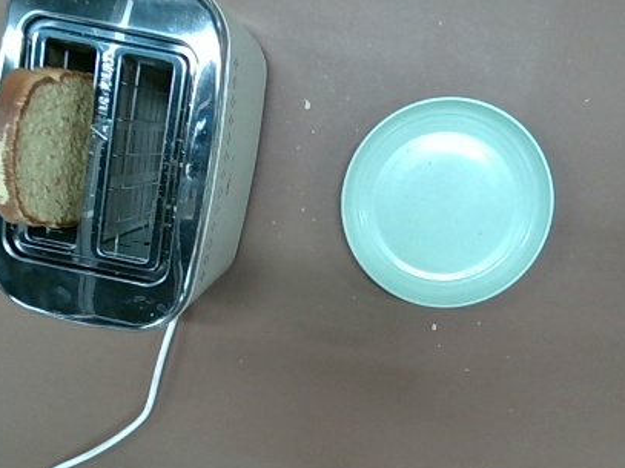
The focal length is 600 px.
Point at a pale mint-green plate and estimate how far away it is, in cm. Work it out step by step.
Location: (449, 181)
Endpoints: (341, 201), (553, 201)
Size in pixels = 553 − 341 = 212 px
True size ≈ 19.8 cm
Distance from the camera = focal length × true size / size in pixels = 600 × 19.8 / 212 = 56.0 cm
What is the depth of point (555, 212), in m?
0.58
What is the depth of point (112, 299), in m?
0.42
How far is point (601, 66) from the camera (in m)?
0.55
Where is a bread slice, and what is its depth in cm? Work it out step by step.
Location: (43, 108)
Endpoints: (36, 224), (43, 68)
Size in pixels = √((43 − 36)² + (224 − 68)²) = 156 px
True size ≈ 10.0 cm
Distance from the camera = focal length × true size / size in pixels = 600 × 10.0 / 156 = 38.5 cm
